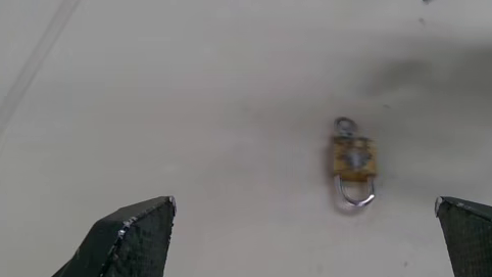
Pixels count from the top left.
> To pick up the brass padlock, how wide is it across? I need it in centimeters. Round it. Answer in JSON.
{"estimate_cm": 2}
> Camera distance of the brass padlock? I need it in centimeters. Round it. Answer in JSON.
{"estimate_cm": 21}
